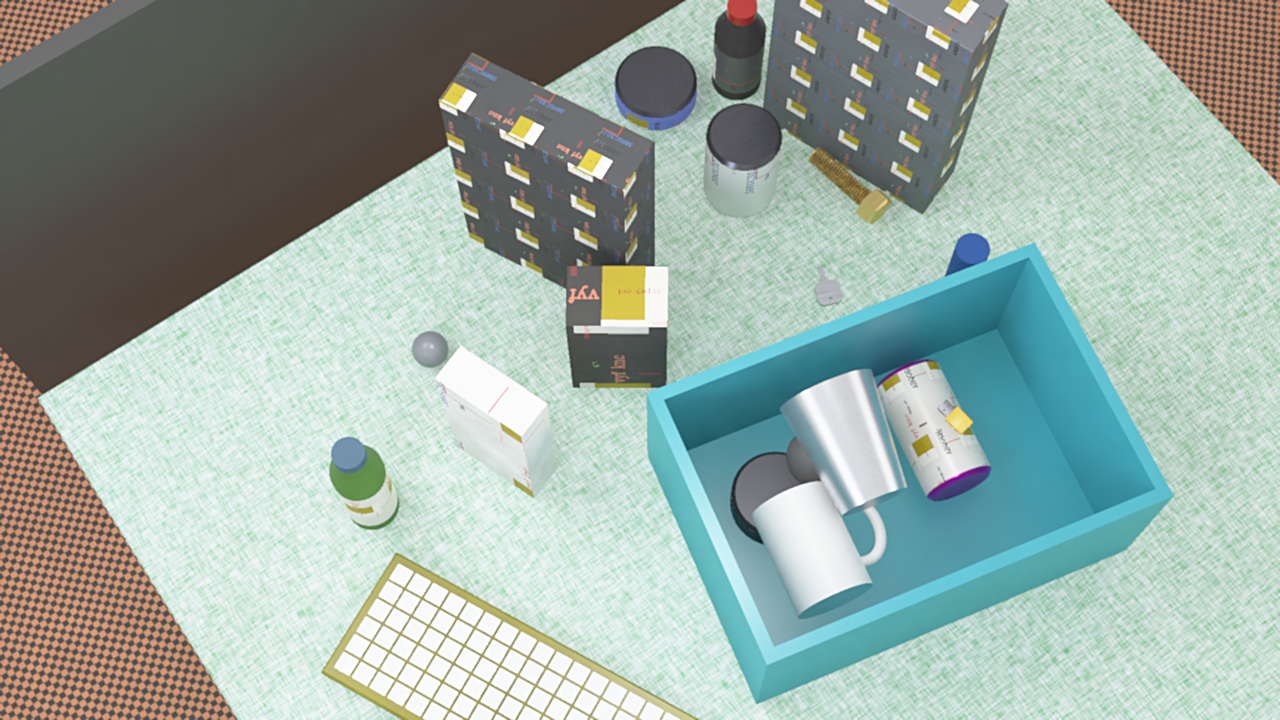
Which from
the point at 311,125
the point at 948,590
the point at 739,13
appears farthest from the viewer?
the point at 311,125

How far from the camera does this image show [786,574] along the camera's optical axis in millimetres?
1602

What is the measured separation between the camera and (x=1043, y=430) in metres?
1.742

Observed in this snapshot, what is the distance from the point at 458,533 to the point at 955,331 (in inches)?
20.21

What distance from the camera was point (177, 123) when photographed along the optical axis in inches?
68.26

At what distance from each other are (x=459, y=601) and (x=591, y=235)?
0.359 meters

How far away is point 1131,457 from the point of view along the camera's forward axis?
61.83 inches

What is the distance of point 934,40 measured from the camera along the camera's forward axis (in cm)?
156.3

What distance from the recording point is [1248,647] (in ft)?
5.462

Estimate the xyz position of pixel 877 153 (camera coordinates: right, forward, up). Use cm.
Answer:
(23.5, 178.6, 20.4)

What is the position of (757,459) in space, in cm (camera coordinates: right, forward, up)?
(11.0, 169.6, -9.3)

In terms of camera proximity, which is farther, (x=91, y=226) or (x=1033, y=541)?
(x=91, y=226)

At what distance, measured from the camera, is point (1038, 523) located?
67.22 inches

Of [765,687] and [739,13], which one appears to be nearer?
[765,687]

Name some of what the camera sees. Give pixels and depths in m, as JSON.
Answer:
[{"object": "key", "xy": [827, 290], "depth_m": 1.798}, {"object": "cup", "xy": [847, 440], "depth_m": 1.568}]

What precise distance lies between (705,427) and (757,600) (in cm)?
16.8

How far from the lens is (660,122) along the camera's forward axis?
1.850m

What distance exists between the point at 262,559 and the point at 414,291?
305 mm
